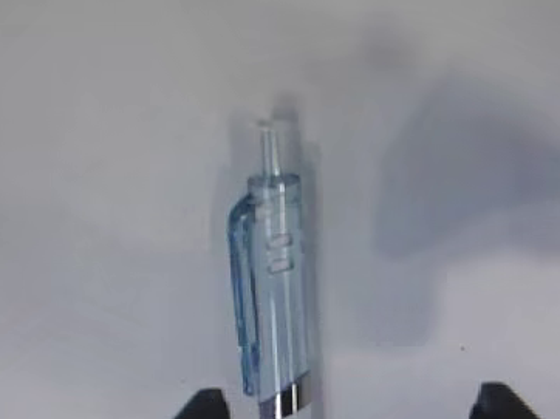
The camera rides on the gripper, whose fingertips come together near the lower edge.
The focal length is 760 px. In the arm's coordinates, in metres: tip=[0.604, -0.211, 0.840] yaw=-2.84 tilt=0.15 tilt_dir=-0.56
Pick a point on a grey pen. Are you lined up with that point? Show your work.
Grey pen: pixel (266, 217)
Going straight down, the gripper lands at: (360, 300)
Gap right in the picture ≈ -0.019 m
Gap up in the picture ≈ 0.020 m
Picture right, in the arm's axes = (cos(yaw), sin(yaw)) = (cos(-2.84), sin(-2.84)) = (-0.955, -0.297)
Picture up, in the arm's axes = (-sin(yaw), cos(yaw)) = (0.297, -0.955)
Move = gap right * picture right + gap up * picture up = -0.019 * (-0.955, -0.297) + 0.020 * (0.297, -0.955) = (0.024, -0.013) m
Target = tip + move = (0.604, -0.211) + (0.024, -0.013) = (0.628, -0.224) m
Length of the move = sqrt(0.024^2 + (-0.013)^2) = 0.027 m
Lined up (within 0.02 m)? 0.027 >= 0.02, so no
